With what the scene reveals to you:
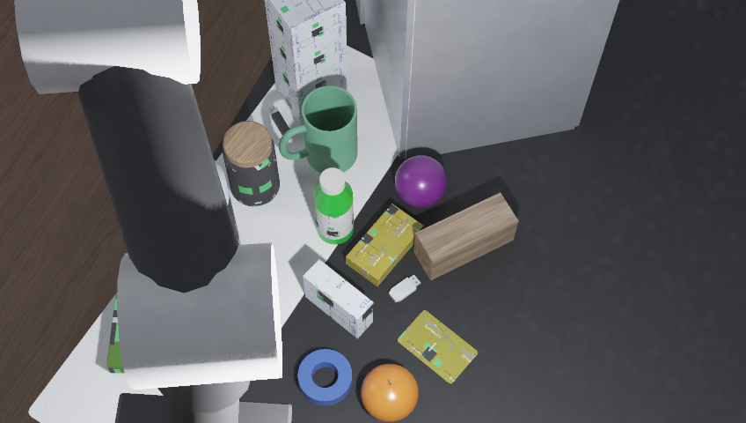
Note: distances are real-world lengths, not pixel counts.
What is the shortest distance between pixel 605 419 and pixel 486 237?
258 mm

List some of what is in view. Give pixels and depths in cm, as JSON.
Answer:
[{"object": "block", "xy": [465, 236], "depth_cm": 140.0}]

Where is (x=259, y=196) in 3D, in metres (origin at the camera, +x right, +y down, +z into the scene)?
(-0.144, -0.019, 1.447)

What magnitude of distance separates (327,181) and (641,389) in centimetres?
45.2

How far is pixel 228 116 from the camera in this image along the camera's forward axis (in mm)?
2387

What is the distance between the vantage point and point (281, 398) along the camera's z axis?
4.483 feet

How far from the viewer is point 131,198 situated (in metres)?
0.714

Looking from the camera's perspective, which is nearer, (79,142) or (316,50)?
(316,50)

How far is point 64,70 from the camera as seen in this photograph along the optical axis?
69.0 centimetres

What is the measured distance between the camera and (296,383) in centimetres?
137.5

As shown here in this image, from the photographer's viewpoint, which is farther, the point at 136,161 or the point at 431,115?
the point at 431,115

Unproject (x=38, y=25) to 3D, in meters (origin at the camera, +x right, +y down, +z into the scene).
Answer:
(-0.197, -0.109, 0.673)

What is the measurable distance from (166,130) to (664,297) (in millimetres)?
886

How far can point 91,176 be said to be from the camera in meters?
2.323

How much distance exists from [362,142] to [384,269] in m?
0.196

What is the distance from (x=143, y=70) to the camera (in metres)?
0.695

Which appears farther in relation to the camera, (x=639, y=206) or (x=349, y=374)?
(x=639, y=206)

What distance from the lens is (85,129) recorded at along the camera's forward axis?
2.371 m
